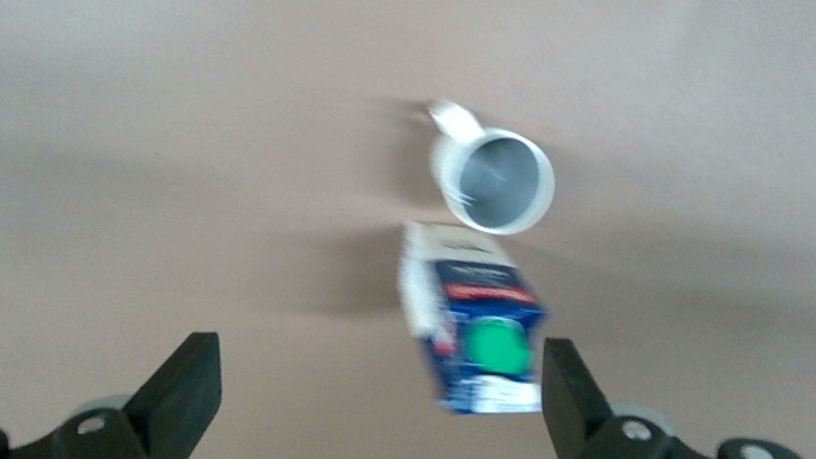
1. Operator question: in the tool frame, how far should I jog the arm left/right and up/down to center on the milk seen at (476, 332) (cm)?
Right: 4.7 cm; down: 5.9 cm.
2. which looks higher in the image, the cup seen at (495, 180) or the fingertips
The cup seen at (495, 180).
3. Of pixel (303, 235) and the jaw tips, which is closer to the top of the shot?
Pixel (303, 235).
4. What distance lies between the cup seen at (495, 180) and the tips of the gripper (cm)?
37.7 cm.
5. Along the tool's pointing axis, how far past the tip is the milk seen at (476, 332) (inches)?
6.7 in.
